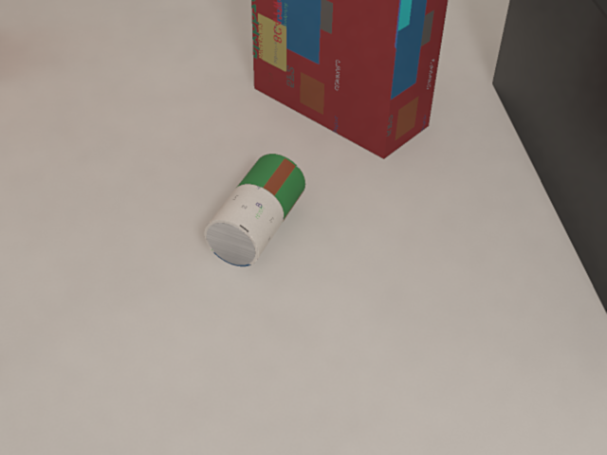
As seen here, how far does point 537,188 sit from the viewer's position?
0.392 metres

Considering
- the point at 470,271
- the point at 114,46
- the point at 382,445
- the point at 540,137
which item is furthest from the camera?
the point at 114,46

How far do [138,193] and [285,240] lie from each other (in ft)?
0.253

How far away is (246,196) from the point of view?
13.55 inches

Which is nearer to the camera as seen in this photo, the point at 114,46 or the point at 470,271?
the point at 470,271

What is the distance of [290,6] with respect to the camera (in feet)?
1.292

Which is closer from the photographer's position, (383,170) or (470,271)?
(470,271)

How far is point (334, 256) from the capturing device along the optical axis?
35.5cm

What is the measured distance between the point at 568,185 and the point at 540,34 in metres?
0.077

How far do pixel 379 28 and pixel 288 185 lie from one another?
0.082m

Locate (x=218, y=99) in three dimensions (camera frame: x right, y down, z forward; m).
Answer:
(-0.047, -0.071, 0.442)

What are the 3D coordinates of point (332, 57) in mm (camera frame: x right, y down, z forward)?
(14, -83, 392)

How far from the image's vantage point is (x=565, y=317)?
33.2 cm

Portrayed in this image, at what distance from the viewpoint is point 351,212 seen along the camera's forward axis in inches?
14.82

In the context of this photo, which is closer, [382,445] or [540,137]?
[382,445]

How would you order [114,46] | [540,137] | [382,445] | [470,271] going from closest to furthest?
1. [382,445]
2. [470,271]
3. [540,137]
4. [114,46]

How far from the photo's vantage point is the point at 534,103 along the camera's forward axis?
0.396 metres

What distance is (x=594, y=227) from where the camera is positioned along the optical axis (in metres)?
0.339

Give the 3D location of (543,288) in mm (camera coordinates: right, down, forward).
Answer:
(103, 26, 344)

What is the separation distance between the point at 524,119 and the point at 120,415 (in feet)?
0.811

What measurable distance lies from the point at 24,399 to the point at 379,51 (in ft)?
0.698

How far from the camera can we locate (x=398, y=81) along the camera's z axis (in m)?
0.377

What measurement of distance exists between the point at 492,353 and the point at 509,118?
0.527ft
